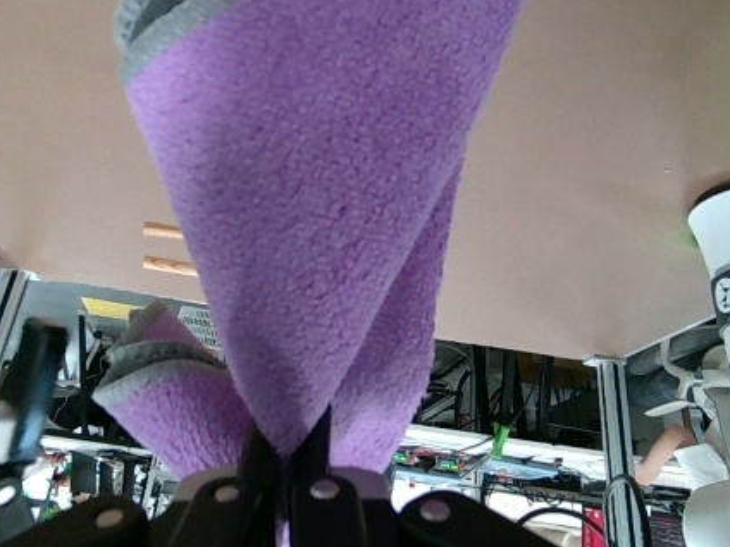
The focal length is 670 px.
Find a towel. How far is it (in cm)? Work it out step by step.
Pixel: (312, 40)
Edges: (124, 52), (466, 140)
Apparent size = √((466 - 124)² + (140 - 52)²) = 353 px
Real size ≈ 6.9 cm
Depth = focal length · real size / apparent size = 670 · 6.9 / 353 = 13.1 cm
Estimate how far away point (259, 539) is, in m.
0.117
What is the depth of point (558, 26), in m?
0.548
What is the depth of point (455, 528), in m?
0.104
